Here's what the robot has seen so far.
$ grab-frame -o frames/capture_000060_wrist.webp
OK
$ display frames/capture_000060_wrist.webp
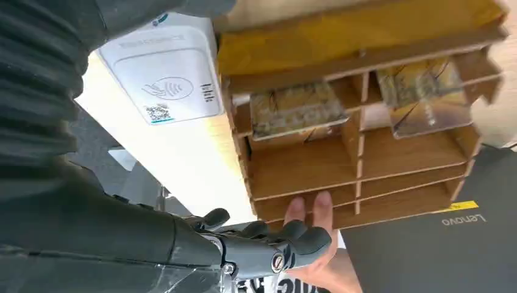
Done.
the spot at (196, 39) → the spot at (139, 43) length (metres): 0.03
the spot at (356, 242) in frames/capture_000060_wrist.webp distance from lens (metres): 0.39
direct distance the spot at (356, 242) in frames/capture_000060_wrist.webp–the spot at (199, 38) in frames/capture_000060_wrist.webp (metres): 0.35
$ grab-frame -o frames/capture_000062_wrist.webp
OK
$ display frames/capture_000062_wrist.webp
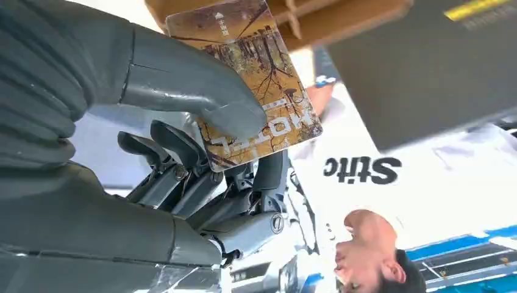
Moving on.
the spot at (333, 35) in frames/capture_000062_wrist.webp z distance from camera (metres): 0.26
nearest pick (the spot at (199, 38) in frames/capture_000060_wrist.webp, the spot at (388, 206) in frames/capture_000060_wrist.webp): spot at (199, 38) in frames/capture_000060_wrist.webp
